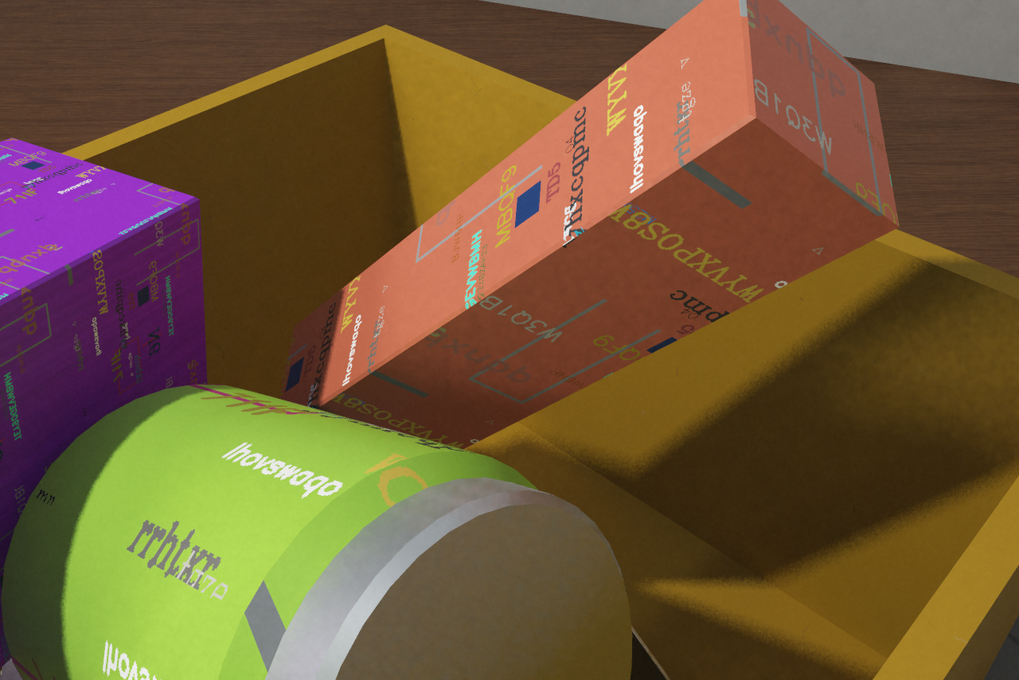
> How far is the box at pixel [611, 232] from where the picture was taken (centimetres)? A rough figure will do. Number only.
20
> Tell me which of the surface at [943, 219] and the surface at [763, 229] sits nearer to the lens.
surface at [763, 229]
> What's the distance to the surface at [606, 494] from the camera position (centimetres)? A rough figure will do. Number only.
44
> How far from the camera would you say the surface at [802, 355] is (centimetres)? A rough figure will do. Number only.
34
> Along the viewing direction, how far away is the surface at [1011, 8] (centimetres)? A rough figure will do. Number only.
254
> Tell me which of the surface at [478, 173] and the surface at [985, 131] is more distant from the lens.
surface at [985, 131]
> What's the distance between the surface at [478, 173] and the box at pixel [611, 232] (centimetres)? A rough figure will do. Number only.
21
